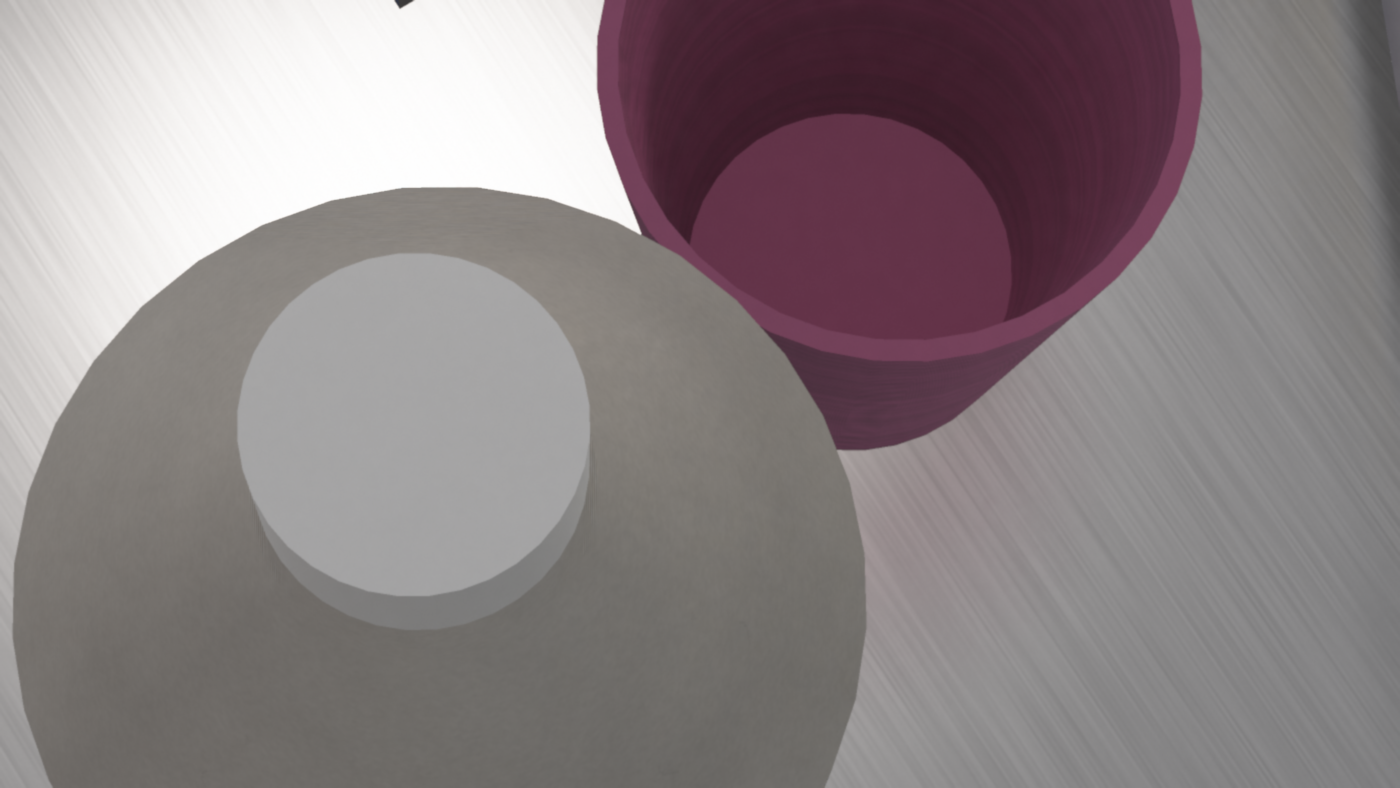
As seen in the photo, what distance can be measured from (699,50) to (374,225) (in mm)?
211

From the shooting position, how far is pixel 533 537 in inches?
14.11

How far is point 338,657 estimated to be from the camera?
0.38 meters

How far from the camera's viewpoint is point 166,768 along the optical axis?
41.1 cm

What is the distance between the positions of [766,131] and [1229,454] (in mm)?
91

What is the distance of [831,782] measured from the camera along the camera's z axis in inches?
26.29

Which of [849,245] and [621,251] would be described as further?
[849,245]

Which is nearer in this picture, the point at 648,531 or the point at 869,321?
the point at 648,531

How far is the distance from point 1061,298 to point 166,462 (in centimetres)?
19.7

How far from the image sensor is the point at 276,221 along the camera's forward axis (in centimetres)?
44.4

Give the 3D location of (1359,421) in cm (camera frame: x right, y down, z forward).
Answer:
(10.6, 0.4, 68.4)

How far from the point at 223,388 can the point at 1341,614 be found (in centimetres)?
31.5

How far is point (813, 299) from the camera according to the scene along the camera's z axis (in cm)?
68.2

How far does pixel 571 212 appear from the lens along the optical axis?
44.4 centimetres

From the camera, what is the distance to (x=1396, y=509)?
0.68 meters

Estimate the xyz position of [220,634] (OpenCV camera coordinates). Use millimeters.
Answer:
(-45, 22, 394)

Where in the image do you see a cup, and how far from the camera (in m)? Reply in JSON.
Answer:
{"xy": [901, 175], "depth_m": 0.687}

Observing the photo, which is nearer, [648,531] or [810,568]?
[648,531]
